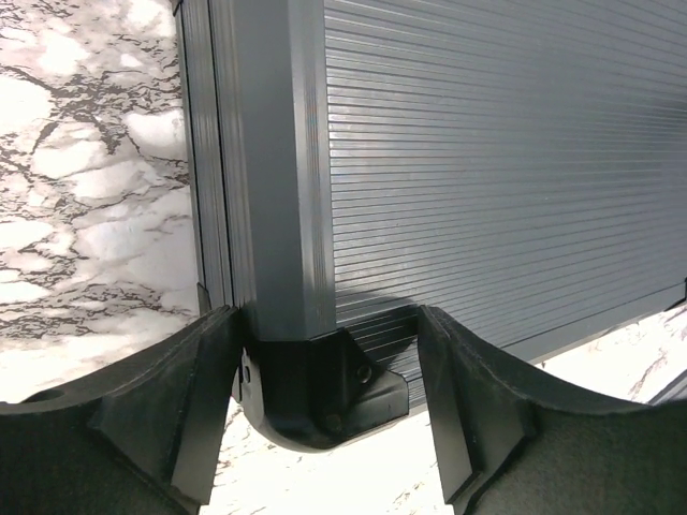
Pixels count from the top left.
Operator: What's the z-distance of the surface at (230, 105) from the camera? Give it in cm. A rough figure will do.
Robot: 12
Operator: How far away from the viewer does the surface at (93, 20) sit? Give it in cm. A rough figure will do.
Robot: 16
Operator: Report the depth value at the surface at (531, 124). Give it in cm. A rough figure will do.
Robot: 17
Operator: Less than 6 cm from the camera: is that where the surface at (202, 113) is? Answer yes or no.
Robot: no
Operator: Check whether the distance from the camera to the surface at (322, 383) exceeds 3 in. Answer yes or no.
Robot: yes
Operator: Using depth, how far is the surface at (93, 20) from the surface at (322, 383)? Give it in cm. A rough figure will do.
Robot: 16
